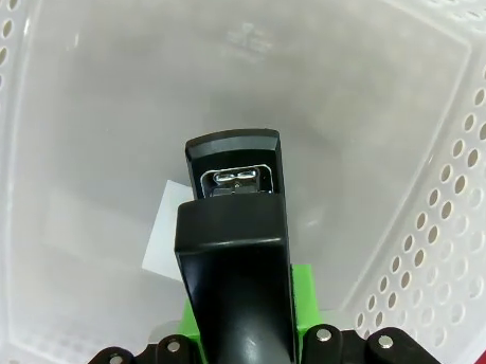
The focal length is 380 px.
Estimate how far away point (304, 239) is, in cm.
17.5
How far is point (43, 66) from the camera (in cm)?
14.7
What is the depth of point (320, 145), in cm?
15.6
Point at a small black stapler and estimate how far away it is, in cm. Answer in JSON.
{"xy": [239, 297], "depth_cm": 9.8}
